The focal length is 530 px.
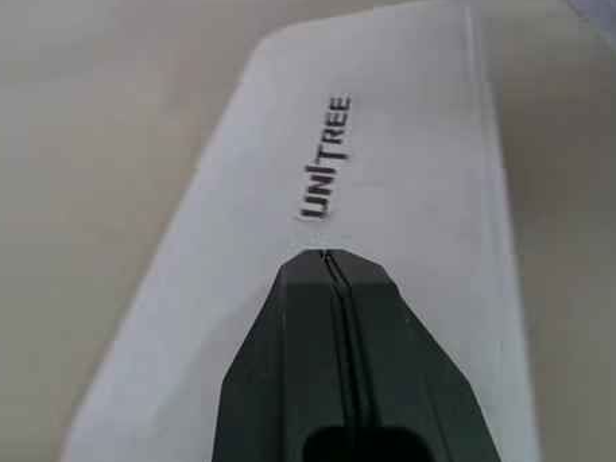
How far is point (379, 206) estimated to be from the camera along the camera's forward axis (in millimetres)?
115

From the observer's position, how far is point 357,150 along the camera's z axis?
0.420 ft

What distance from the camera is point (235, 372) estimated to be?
6.8 cm

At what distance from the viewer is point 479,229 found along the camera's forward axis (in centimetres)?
11.0

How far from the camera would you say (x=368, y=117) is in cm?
13.6

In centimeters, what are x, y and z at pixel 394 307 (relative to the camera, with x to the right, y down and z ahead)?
(1.1, 1.0, 7.1)

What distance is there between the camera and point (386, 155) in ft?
0.413

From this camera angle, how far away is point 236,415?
0.202 feet

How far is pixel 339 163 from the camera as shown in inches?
4.93

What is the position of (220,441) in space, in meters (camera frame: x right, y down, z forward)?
(-0.010, 0.024, 0.060)

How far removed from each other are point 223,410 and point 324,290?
2.2 centimetres

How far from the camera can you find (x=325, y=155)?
5.04 inches

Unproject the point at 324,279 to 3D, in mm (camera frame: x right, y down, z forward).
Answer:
(2, 7, 78)

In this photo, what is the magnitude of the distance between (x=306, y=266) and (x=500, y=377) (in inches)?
1.47

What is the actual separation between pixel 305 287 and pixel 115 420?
0.157 ft

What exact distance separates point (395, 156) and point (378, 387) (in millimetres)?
74

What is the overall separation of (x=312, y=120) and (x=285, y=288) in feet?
0.243
